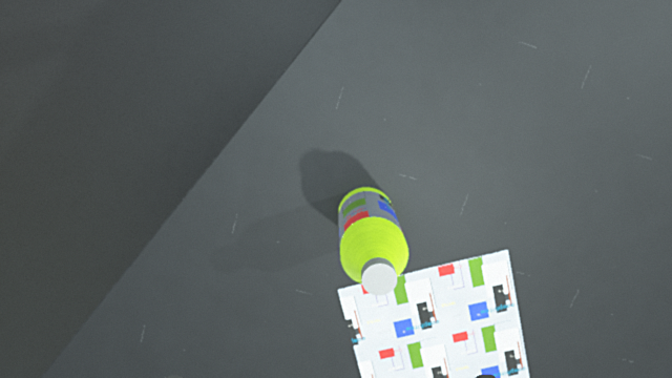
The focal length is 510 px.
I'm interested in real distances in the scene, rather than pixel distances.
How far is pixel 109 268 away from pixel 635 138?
1.365m

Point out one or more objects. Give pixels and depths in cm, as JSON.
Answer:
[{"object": "bottle", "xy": [371, 240], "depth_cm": 46.0}]

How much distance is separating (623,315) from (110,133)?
4.066 ft

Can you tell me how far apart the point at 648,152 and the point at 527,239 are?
165 millimetres

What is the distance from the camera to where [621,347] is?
0.653 meters

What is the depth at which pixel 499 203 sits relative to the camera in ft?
1.955

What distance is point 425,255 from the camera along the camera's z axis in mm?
613

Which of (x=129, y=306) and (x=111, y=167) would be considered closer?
(x=129, y=306)

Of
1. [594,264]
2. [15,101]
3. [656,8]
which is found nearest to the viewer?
[656,8]

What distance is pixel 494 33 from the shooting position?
1.778 feet

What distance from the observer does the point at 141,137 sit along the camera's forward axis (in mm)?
1364

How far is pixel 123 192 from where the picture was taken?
1.407 metres

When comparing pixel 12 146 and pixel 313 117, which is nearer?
pixel 313 117

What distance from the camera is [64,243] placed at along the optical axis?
1447 millimetres

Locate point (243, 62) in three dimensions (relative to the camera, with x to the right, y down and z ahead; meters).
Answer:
(-0.239, -0.326, 1.312)

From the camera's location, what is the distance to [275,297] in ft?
2.056

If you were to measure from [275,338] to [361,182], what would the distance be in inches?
9.06

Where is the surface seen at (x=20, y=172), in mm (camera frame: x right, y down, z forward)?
(-858, -44, 1387)
